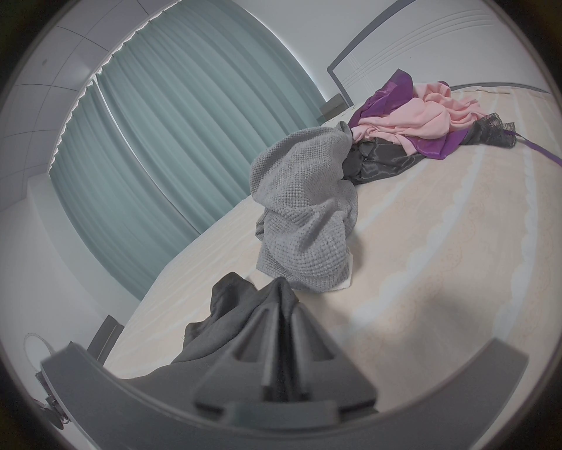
the depth at the point at (295, 127)?
124.3 centimetres

the depth at the point at (243, 106)?
107.5 centimetres

the depth at the point at (363, 320)?
8.3 centimetres

